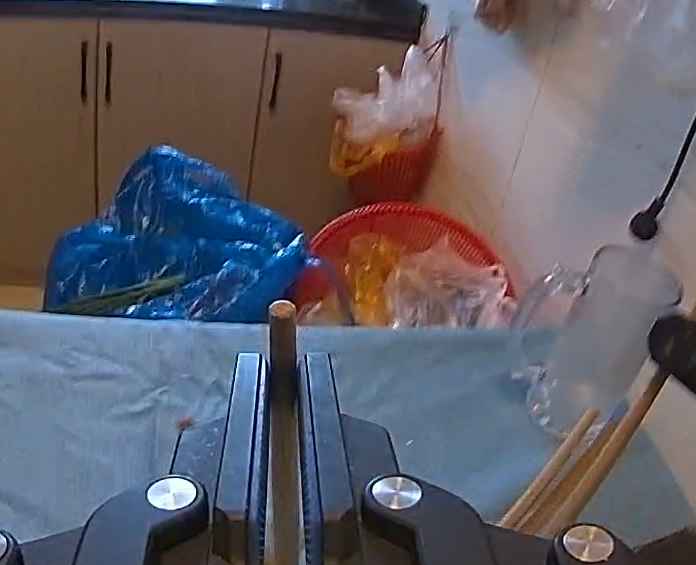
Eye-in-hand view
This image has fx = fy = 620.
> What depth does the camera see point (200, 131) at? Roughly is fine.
134 cm
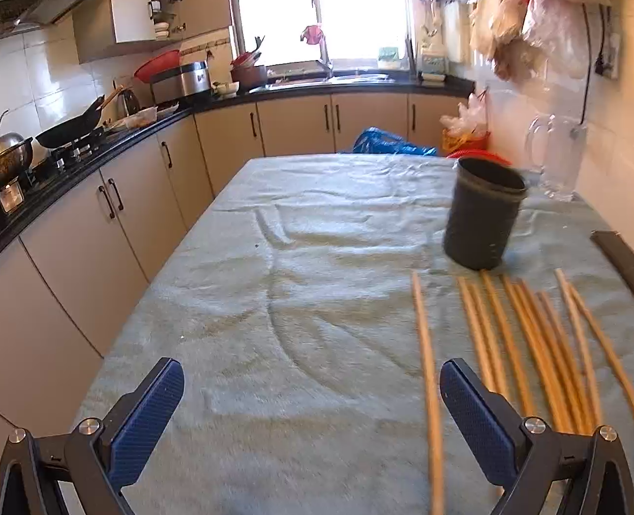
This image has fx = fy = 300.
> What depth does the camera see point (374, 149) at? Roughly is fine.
94 cm
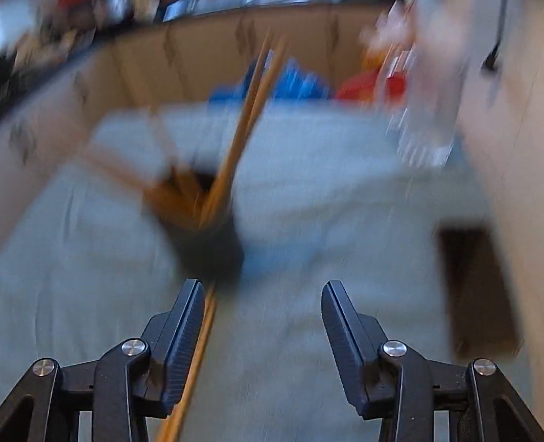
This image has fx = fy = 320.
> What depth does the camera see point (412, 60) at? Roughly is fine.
34 cm
